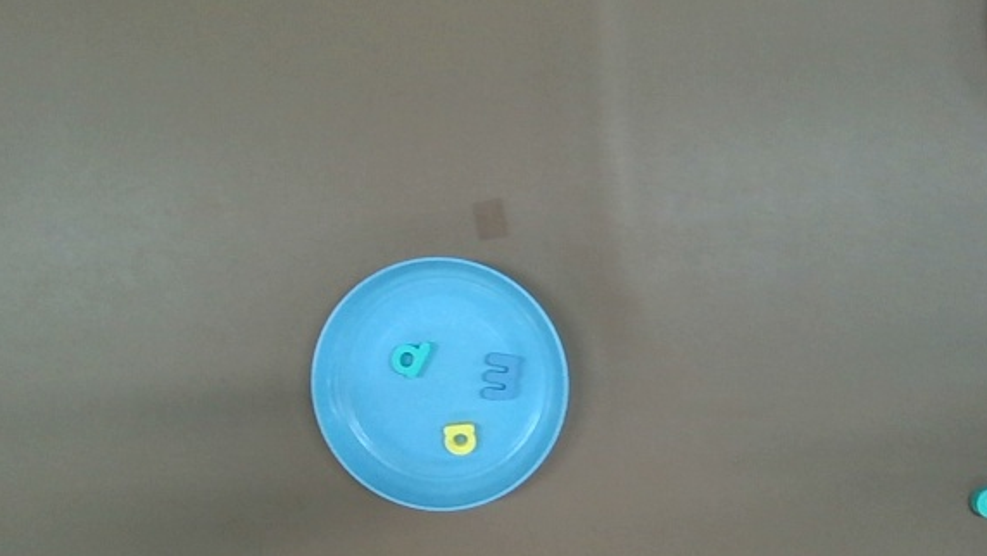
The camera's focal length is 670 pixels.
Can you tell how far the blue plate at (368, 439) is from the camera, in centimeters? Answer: 53.9
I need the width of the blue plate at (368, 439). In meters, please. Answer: 0.199
